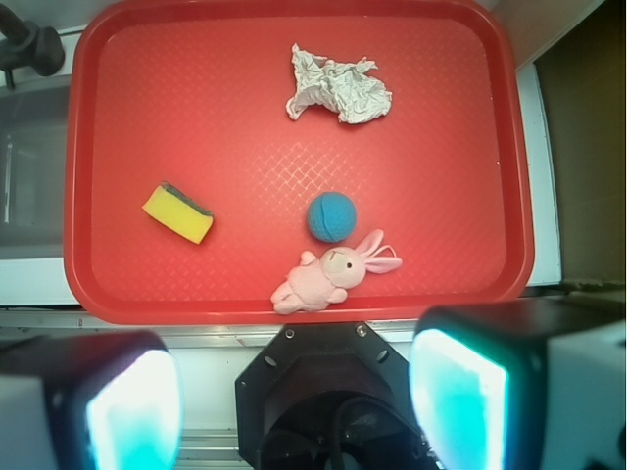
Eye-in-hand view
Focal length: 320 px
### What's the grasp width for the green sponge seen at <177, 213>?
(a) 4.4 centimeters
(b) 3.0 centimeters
b

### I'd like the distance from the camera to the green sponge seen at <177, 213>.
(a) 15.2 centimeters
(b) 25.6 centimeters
b

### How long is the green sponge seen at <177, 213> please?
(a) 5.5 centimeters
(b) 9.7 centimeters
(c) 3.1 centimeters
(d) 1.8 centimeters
a

